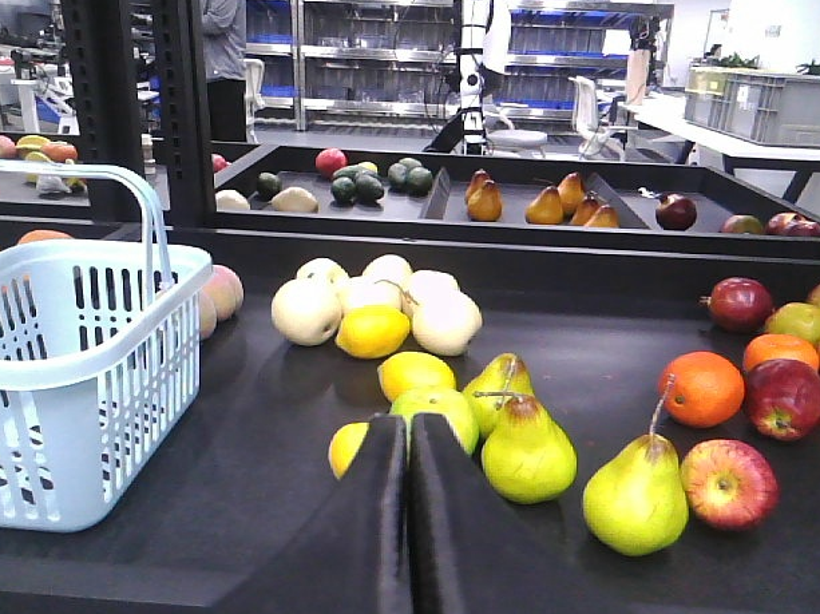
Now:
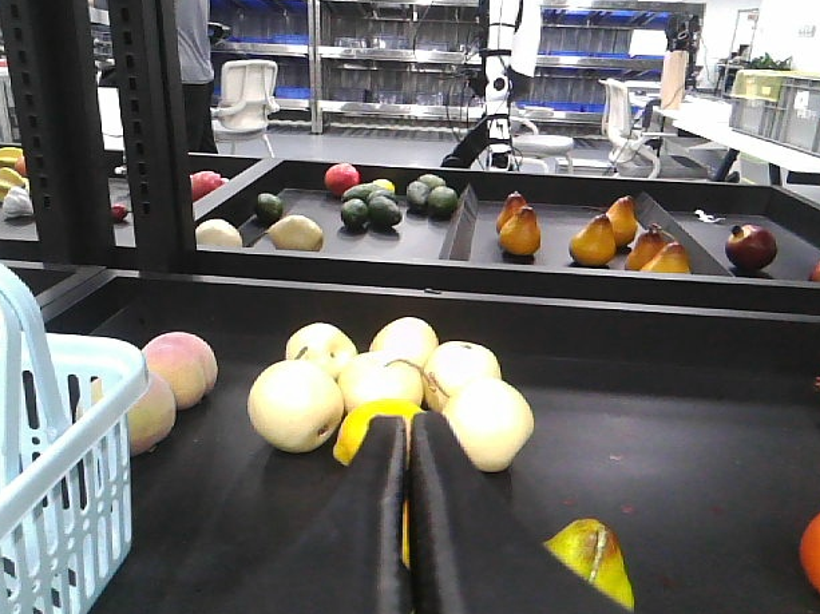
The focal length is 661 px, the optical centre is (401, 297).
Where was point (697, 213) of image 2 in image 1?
[640, 190]
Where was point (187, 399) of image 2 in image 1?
[223, 313]
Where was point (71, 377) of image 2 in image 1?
[155, 274]
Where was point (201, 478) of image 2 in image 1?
[239, 360]
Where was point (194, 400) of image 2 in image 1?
[227, 315]
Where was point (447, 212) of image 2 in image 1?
[424, 189]
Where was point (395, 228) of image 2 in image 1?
[378, 201]
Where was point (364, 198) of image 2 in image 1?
[351, 177]
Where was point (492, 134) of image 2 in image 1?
[467, 126]
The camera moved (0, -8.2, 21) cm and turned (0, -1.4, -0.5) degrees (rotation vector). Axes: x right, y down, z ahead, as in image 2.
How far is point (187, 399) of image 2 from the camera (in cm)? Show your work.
Match in image 1: (223, 313)
Lens distortion: small
Corrected for the turn = (223, 313) rotated by (0, 1.4, 0.5) degrees = (240, 311)
Shift in y = 311 - 399 = -88 px
Pixels from centre = 311 - 297 = 14 px
Depth = (focal length * move down - pixels from centre * move ahead) / shift = (661 * (-8.2) - 14 * 21) / (-88) = (-5420.2 - 294) / (-88) = -5714.2 / (-88) = 64.9 cm
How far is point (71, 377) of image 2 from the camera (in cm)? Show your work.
Match in image 1: (155, 274)
Lens distortion: small
Corrected for the turn = (155, 274) rotated by (0, 1.4, 0.5) degrees = (173, 272)
Shift in y = 272 - 377 = -105 px
Pixels from centre = 272 - 297 = -25 px
Depth = (focal length * move down - pixels from centre * move ahead) / shift = (661 * (-8.2) - (-25) * 21) / (-105) = (-5420.2 - (-525)) / (-105) = -4895.2 / (-105) = 46.6 cm
